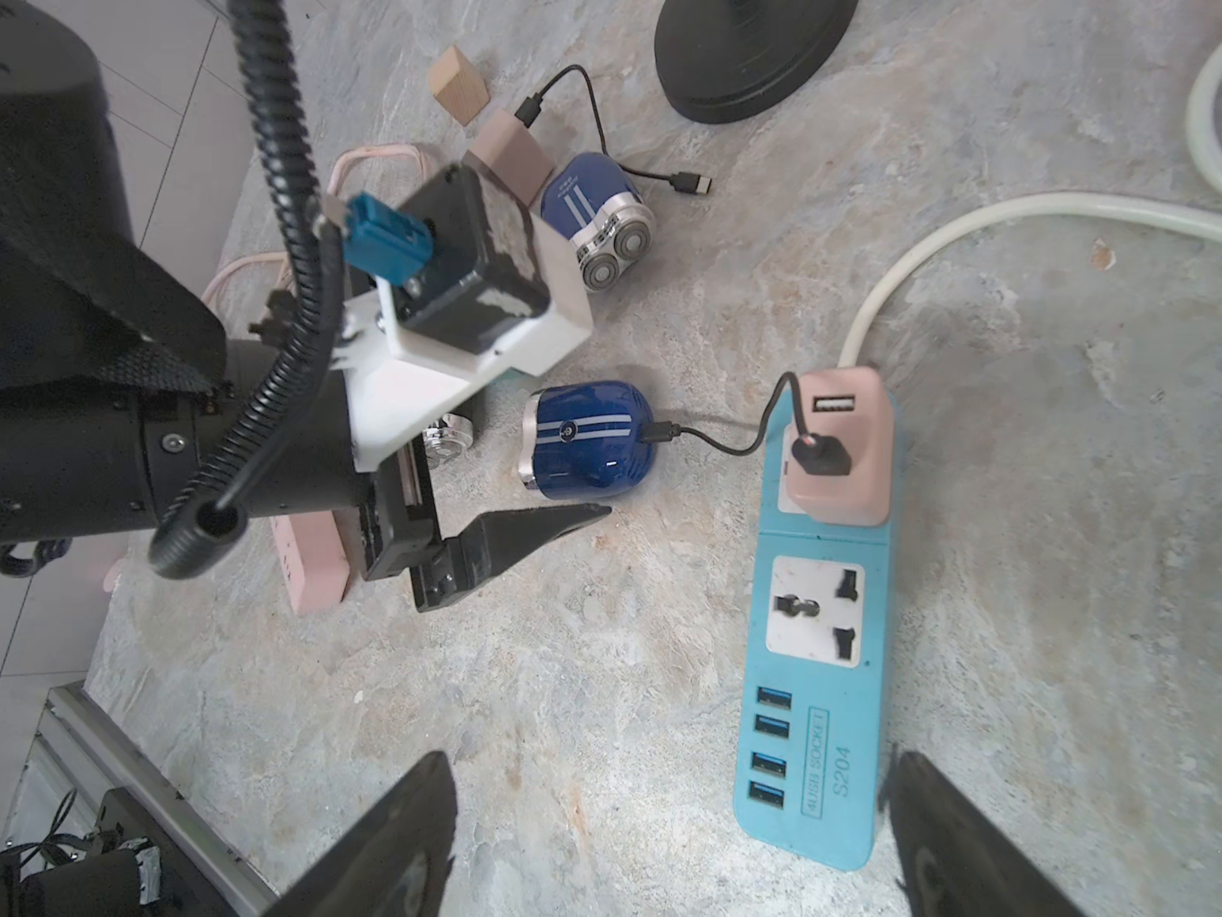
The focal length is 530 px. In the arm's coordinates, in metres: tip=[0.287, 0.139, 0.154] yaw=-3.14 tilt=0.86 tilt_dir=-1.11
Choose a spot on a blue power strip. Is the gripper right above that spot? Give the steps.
Blue power strip: pixel (816, 707)
Going straight down, the gripper lands at: (817, 707)
Gap right in the picture ≈ -0.001 m
Gap up in the picture ≈ 0.000 m
Picture right, in the arm's axes = (cos(yaw), sin(yaw)) = (cos(-3.14), sin(-3.14)) = (-1.000, -0.002)
Picture up, in the arm's axes = (-sin(yaw), cos(yaw)) = (0.002, -1.000)
Move = gap right * picture right + gap up * picture up = -0.001 * (-1.000, -0.002) + 0.000 * (0.002, -1.000) = (0.001, 0.000) m
Goal = tip + move = (0.287, 0.139) + (0.001, 0.000) = (0.288, 0.139) m
Distance to move = sqrt(0.001^2 + 0.000^2) = 0.001 m
Lined up (within 0.02 m)? 0.001 < 0.02, so yes
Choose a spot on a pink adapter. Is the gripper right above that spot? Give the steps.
Pink adapter: pixel (867, 488)
Going straight down, the gripper lands at: (817, 707)
Gap right in the picture ≈ 0.029 m
Gap up in the picture ≈ 0.062 m
Picture right, in the arm's axes = (cos(yaw), sin(yaw)) = (cos(-3.14), sin(-3.14)) = (-1.000, -0.002)
Picture up, in the arm's axes = (-sin(yaw), cos(yaw)) = (0.002, -1.000)
Move = gap right * picture right + gap up * picture up = 0.029 * (-1.000, -0.002) + 0.062 * (0.002, -1.000) = (-0.029, -0.062) m
Goal = tip + move = (0.287, 0.139) + (-0.029, -0.062) = (0.258, 0.077) m
Distance to move = sqrt((-0.029)^2 + (-0.062)^2) = 0.068 m
Lined up (within 0.02 m)? 0.068 >= 0.02, so no
